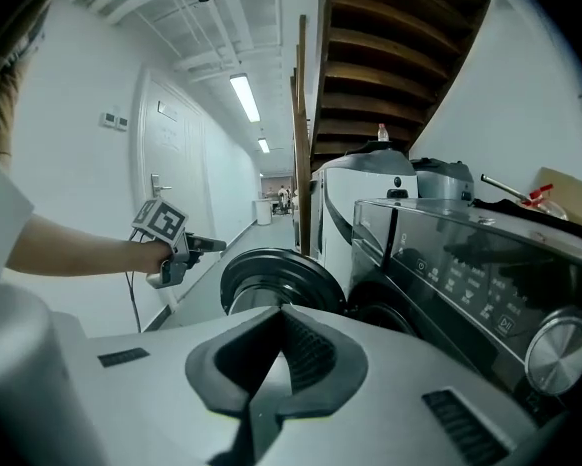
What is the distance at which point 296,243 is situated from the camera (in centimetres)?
230.2

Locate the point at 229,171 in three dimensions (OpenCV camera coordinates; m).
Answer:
(-1.160, -1.171, 2.621)

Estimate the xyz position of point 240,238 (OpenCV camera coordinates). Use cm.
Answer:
(-104.1, 11.5, 302.2)

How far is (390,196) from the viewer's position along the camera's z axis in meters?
0.658

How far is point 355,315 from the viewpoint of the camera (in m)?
0.429

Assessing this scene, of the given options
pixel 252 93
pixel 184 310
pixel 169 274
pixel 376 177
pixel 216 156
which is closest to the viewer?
pixel 169 274

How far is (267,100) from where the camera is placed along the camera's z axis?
207.1 cm

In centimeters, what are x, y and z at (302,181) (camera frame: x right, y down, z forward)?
(13.3, -58.3, 166.2)

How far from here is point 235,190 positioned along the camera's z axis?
292.6 cm

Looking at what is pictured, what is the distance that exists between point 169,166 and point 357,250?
163.2 centimetres

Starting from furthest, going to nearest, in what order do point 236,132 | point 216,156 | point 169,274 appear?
point 236,132 → point 216,156 → point 169,274

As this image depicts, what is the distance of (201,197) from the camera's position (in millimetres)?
1685

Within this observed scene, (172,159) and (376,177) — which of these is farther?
(172,159)

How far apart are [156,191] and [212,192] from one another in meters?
1.032

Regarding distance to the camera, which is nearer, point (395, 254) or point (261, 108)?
point (395, 254)

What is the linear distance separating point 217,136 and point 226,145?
14.63 inches

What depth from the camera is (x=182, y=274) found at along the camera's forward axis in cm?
25.3

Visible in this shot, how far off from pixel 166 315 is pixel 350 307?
1381mm

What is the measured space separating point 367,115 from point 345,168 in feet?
3.398

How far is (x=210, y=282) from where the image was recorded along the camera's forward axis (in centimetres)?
151.0

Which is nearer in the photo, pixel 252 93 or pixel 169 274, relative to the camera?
pixel 169 274

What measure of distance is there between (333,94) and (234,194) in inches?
94.97

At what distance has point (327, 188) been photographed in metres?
0.860
